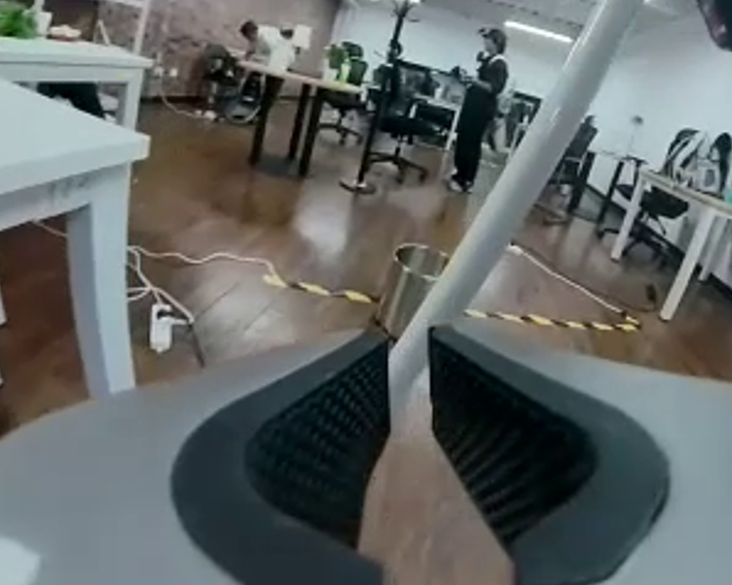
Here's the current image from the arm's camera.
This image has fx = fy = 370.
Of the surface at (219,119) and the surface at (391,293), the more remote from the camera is the surface at (219,119).
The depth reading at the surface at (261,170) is 2.64 m.
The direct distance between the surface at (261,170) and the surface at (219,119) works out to 1.67 m.
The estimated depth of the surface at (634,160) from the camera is 2.85 m.
